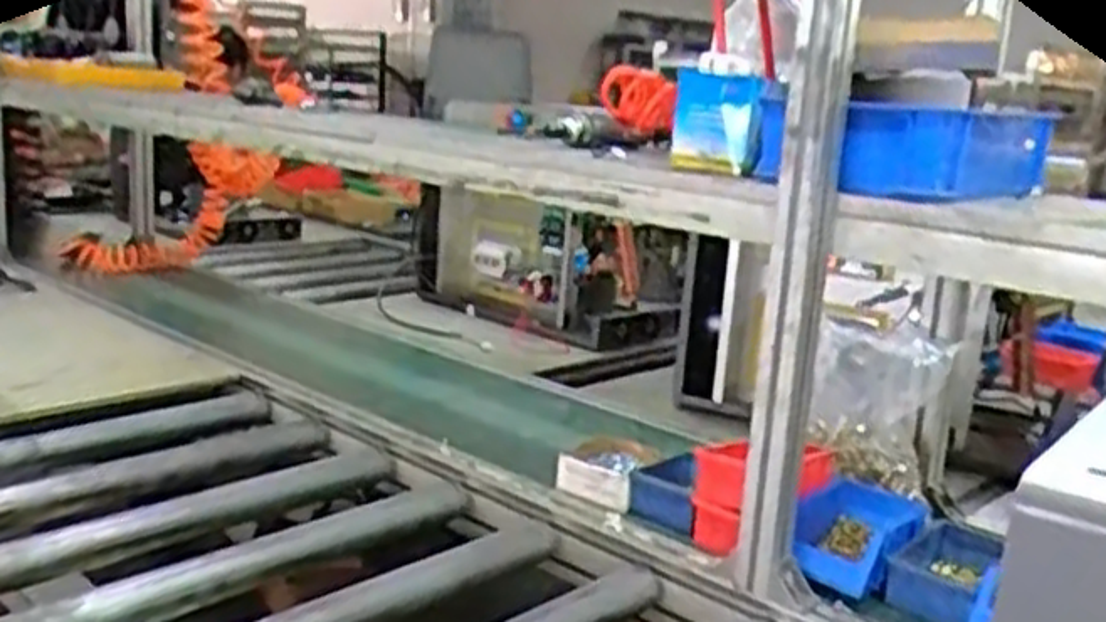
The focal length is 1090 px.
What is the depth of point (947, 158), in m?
1.01
